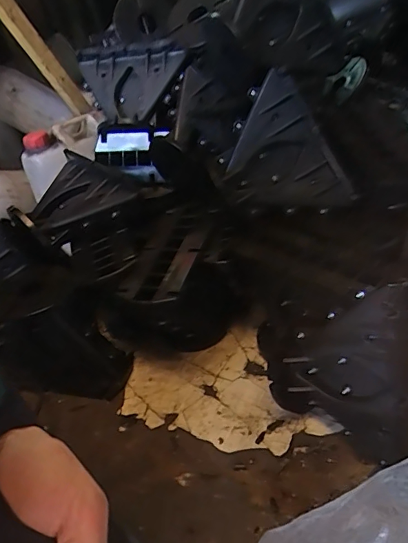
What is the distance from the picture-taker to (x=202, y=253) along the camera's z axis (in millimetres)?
641

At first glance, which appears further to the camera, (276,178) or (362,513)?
(276,178)

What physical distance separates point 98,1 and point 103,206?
3.005 ft

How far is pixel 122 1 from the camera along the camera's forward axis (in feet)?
3.186

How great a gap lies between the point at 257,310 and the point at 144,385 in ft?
0.690

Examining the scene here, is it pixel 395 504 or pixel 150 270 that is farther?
pixel 150 270

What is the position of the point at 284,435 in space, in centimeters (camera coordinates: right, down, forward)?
(10.0, 20.5, 56.1)

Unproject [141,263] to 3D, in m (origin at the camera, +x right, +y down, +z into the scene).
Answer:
(-0.089, -0.011, 0.651)

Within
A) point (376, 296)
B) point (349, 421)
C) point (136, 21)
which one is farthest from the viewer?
point (136, 21)

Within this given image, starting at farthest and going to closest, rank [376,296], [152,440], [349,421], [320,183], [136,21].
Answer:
[136,21] → [320,183] → [152,440] → [349,421] → [376,296]

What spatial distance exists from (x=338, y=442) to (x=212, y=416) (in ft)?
0.533

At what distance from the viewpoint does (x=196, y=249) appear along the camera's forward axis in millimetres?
644

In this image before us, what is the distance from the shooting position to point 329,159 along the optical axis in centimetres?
63.6

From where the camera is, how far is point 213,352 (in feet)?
2.289

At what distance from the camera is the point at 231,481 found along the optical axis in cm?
52.4

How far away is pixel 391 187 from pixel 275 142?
172 millimetres

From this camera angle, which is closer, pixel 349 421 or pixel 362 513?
pixel 362 513

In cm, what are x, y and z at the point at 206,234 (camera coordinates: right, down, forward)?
(0.4, -5.5, 67.3)

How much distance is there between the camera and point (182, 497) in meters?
0.518

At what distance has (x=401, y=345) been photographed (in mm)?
441

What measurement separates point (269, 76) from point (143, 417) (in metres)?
0.503

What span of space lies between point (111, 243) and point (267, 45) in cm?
40.7

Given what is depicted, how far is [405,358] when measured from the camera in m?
0.447
